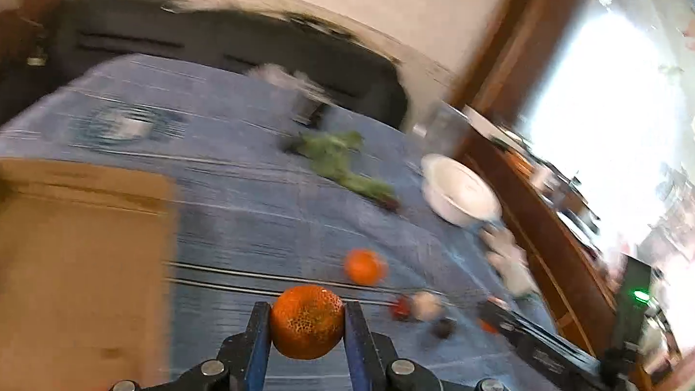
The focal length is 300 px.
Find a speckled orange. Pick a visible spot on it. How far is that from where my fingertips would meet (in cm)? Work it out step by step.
Where the fingertips would meet: at (307, 310), depth ≈ 13.1 cm
Speckled orange: at (307, 322), depth ≈ 10.8 cm
Forward = object depth - fingertip depth = 10.8 - 13.1 = -2.3 cm
Right of the fingertips ≈ 0.0 cm
Down from the fingertips ≈ -0.1 cm
Distance = √(forward² + right² + down²) = √((-2.3)² + 0.0² + (-0.1)²) = 2.3 cm
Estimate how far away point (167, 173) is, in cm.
28.4
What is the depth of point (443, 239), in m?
0.405
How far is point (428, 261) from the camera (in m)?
0.343
